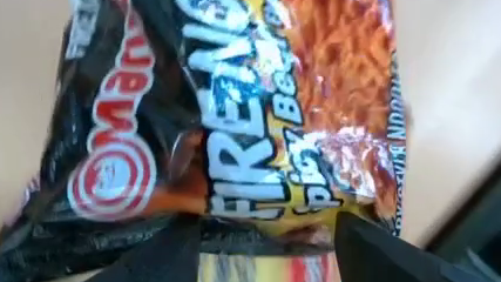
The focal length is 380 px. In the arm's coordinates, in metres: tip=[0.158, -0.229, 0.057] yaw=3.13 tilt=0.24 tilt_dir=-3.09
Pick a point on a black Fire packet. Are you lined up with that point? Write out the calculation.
Black Fire packet: pixel (203, 121)
Spot straight below the gripper: (266, 226)
Offset right in the picture ≈ -0.018 m
Offset up in the picture ≈ 0.033 m
Picture right, in the arm's axes = (cos(yaw), sin(yaw)) = (cos(3.13), sin(3.13)) = (-1.000, 0.012)
Picture up, in the arm's axes = (-sin(yaw), cos(yaw)) = (-0.012, -1.000)
Move = offset right * picture right + offset up * picture up = -0.018 * (-1.000, 0.012) + 0.033 * (-0.012, -1.000) = (0.018, -0.033) m
New position = tip + move = (0.158, -0.229) + (0.018, -0.033) = (0.176, -0.262) m
Length of the move = sqrt(0.018^2 + (-0.033)^2) = 0.038 m
Lined up (within 0.02 m)? 0.038 >= 0.02, so no
